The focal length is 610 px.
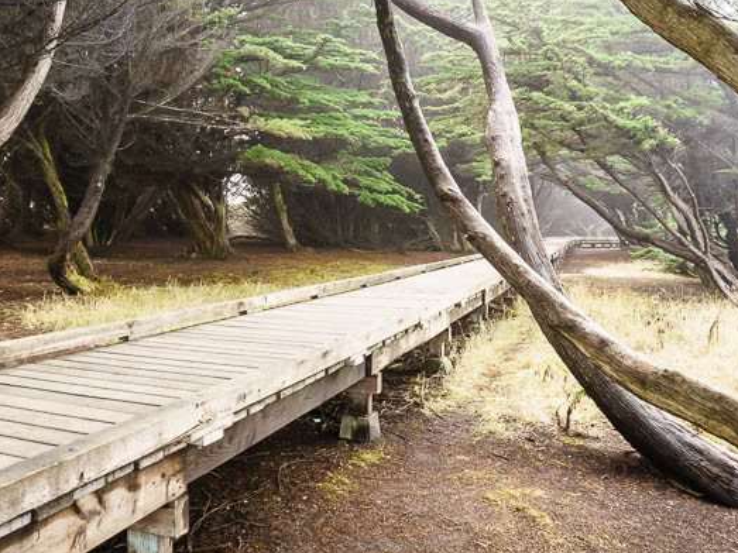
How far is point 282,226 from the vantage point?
722 inches

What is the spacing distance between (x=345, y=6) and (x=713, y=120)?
974cm

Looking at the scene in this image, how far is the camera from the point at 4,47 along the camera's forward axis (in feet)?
21.5

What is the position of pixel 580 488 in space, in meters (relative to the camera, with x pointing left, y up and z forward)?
(-1.40, -1.41, 4.25)

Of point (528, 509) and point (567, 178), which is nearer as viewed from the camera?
point (528, 509)

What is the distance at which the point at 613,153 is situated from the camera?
1149 cm

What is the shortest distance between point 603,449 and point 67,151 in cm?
1311

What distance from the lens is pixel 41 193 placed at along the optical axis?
53.0ft

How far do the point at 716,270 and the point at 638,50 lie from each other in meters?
7.12

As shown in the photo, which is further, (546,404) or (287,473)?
(546,404)

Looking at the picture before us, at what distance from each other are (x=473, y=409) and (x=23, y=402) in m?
4.11

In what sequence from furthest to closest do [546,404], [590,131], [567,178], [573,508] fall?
[567,178] → [590,131] → [546,404] → [573,508]

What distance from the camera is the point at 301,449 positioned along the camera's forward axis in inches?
193

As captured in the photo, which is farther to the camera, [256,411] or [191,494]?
[191,494]

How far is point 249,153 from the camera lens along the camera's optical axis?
11592mm

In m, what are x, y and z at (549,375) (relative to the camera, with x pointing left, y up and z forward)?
(-1.96, -1.07, 6.87)

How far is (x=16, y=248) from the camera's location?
589 inches

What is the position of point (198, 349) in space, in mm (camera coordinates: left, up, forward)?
(1282, -531, 4494)

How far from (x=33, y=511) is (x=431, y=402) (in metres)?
4.59

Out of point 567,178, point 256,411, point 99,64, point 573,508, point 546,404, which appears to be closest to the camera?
point 256,411

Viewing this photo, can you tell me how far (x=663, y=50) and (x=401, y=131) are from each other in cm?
699

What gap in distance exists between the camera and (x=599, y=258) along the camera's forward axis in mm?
23932

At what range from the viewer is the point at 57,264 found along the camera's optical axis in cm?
938
